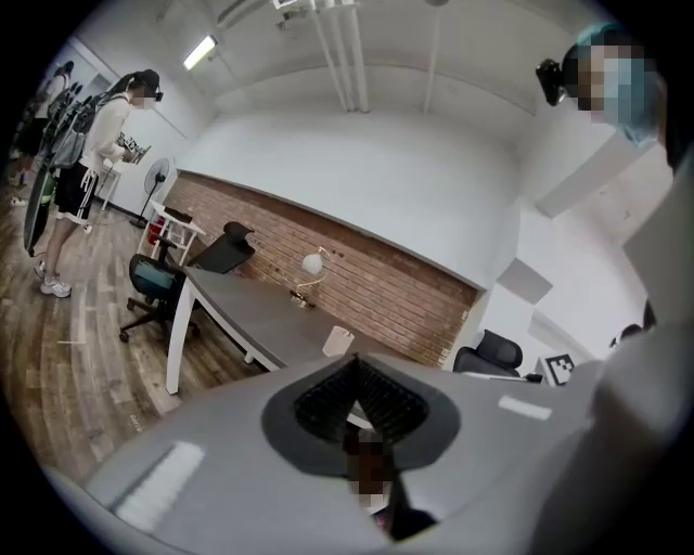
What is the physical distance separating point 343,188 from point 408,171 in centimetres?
54.2

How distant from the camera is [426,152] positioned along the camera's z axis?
1142 millimetres

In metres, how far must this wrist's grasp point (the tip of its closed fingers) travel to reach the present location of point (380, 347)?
0.986

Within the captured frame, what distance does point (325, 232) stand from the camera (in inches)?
51.90

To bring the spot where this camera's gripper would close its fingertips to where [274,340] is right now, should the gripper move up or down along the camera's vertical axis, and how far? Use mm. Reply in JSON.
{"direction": "down", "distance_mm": 149}

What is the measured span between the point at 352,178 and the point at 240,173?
1.380m

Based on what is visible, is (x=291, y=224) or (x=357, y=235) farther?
(x=291, y=224)

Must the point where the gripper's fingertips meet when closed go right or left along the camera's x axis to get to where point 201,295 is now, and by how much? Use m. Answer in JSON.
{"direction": "left", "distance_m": 0.548}

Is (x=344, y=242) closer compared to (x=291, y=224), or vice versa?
(x=344, y=242)

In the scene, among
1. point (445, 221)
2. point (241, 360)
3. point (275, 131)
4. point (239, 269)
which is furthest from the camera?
point (275, 131)

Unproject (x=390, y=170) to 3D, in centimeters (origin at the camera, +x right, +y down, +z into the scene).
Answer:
(33.7, -84.9, 116.6)

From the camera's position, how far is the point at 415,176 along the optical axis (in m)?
1.121

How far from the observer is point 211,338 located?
1.146 metres

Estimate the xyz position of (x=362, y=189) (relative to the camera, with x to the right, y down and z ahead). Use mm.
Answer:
(105, -672, 1178)

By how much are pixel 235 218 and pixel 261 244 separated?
0.578 m

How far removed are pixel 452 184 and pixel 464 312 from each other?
3.230 feet

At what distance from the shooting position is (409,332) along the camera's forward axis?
1078 millimetres

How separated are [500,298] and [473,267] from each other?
27.8cm

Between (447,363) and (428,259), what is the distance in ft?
2.430

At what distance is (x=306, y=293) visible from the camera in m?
1.255

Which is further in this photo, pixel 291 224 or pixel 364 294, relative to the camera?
pixel 291 224

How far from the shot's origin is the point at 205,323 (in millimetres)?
1266

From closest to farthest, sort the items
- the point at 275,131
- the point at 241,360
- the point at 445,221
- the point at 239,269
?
the point at 445,221 → the point at 241,360 → the point at 239,269 → the point at 275,131

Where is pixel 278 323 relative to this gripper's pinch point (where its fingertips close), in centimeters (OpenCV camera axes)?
(-28.1, 13.2, 47.8)

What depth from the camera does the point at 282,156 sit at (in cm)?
141.5

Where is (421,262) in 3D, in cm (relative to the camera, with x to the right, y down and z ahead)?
(53.2, -9.4, 114.5)

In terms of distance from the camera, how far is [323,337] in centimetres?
69.7
